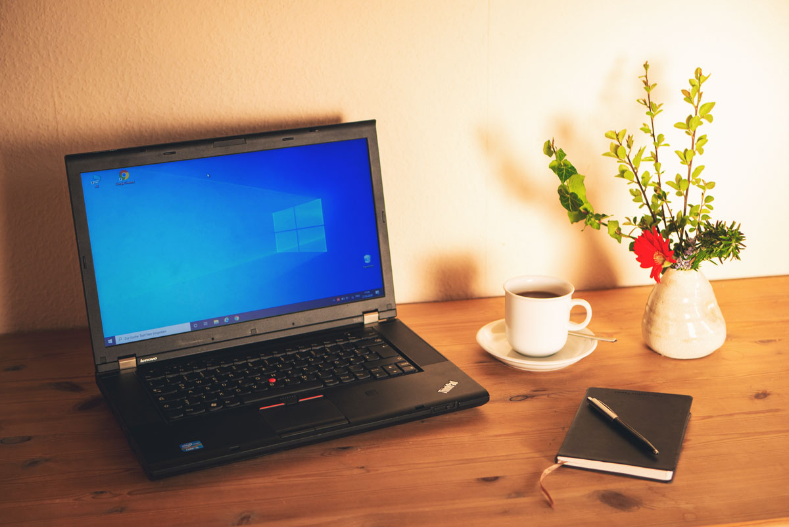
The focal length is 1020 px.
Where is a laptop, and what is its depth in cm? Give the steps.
Pixel: (248, 297)
Edge pixels: (66, 165), (454, 411)
Span in the image = sqrt((454 - 66)^2 + (411 - 165)^2) = 459 px
Physical span ≈ 50.8 cm
Depth = focal length * physical span / span in the image = 1020 * 50.8 / 459 = 112.9 cm
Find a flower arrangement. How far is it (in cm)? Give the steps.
Pixel: (656, 191)
Edge pixels: (623, 130), (697, 268)
Span in the image = sqrt((697 - 623)^2 + (268 - 130)^2) = 157 px
Physical span ≈ 18.1 cm
Depth = focal length * physical span / span in the image = 1020 * 18.1 / 157 = 117.6 cm
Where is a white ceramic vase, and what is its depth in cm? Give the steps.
Pixel: (683, 316)
Edge pixels: (674, 269), (690, 358)
Span in the image = sqrt((690 - 674)^2 + (358 - 269)^2) = 90 px
Physical span ≈ 10.2 cm
Depth = focal length * physical span / span in the image = 1020 * 10.2 / 90 = 115.6 cm
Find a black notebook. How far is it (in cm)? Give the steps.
Pixel: (621, 447)
Edge pixels: (563, 443), (687, 423)
Span in the image = sqrt((687 - 563)^2 + (443 - 423)^2) = 126 px
Physical span ≈ 12.2 cm
Depth = focal length * physical span / span in the image = 1020 * 12.2 / 126 = 98.8 cm
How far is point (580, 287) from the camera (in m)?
1.38
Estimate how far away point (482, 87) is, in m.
1.27
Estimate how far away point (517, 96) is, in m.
1.28
